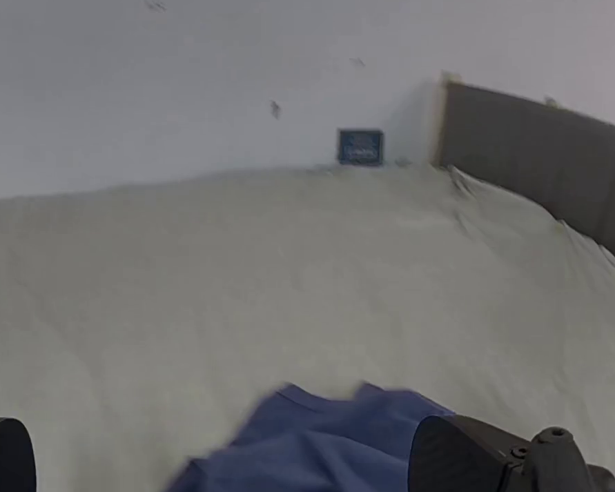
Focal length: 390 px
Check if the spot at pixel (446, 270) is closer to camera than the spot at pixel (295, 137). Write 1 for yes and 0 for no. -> 1
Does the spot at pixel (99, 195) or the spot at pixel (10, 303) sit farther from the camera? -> The spot at pixel (99, 195)
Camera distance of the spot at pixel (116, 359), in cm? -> 39.6cm
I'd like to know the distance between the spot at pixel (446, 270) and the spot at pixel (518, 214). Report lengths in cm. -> 39.9cm
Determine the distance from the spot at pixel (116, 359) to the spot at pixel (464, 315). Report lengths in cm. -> 48.5cm
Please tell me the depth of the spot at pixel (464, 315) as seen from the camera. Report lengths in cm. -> 56.7cm
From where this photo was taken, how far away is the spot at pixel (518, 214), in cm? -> 92.3cm
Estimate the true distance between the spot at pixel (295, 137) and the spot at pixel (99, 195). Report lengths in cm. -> 59.2cm
